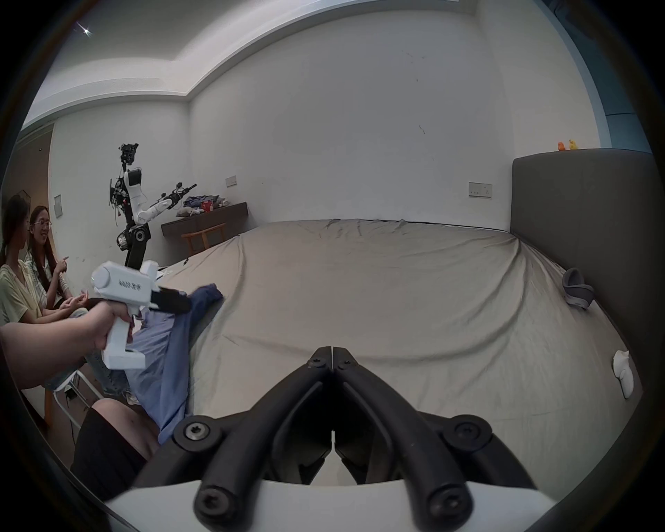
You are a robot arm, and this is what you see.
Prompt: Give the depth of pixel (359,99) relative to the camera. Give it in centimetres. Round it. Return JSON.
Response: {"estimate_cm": 106}

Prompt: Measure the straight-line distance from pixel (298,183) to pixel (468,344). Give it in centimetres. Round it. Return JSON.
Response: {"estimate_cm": 156}

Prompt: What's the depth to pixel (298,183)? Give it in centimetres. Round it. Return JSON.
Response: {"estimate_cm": 151}

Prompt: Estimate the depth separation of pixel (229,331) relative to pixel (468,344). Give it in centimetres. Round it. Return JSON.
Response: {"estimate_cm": 11}

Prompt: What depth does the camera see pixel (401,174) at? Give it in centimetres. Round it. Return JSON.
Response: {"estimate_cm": 120}

